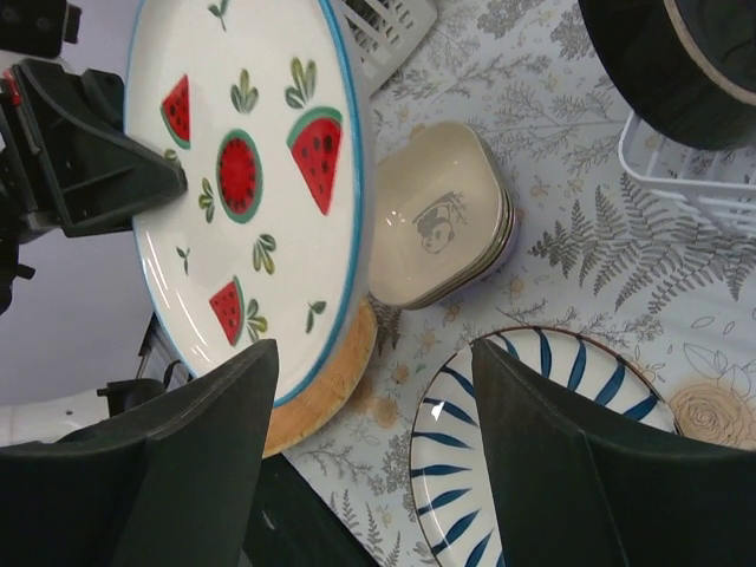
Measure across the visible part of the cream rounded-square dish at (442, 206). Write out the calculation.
True size ≈ 14.9 cm
Edges: (435, 295), (447, 121)
Apparent size = √((447 − 435)² + (295 − 121)²) = 174 px
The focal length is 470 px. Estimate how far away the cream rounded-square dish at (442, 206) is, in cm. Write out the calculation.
Depth = focal length × true size / apparent size = 470 × 14.9 / 174 = 40.2 cm
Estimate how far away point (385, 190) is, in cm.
43.9
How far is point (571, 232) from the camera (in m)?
0.352
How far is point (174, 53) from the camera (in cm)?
22.6
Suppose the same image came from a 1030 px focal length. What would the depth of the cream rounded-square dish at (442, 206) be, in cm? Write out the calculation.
Depth = focal length × true size / apparent size = 1030 × 14.9 / 174 = 88.2 cm
